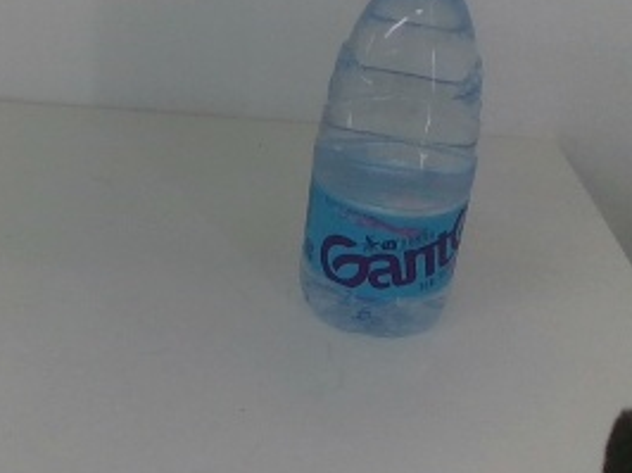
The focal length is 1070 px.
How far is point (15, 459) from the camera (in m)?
0.362
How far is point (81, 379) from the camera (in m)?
0.404
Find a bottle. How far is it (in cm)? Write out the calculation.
Location: (395, 143)
Endpoints: (323, 112), (475, 141)
Size in the image = sqrt((475 - 323)**2 + (141 - 112)**2) = 155 px
Actual size ~ 5.9 cm
Distance from the camera = focal length * actual size / size in the image = 1070 * 5.9 / 155 = 40.7 cm
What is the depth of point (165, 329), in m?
0.438
